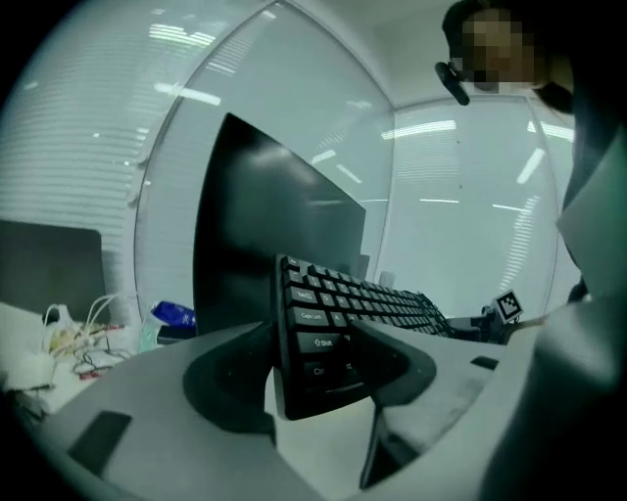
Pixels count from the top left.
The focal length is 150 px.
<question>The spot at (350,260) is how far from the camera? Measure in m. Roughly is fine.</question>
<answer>0.58m</answer>
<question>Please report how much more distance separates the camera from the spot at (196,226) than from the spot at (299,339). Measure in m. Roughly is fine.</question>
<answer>0.09m</answer>
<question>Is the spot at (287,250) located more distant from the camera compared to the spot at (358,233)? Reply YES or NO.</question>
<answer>NO</answer>
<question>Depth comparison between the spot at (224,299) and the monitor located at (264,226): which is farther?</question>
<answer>the monitor located at (264,226)</answer>
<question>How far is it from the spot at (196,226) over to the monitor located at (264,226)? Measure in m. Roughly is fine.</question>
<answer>0.11m</answer>
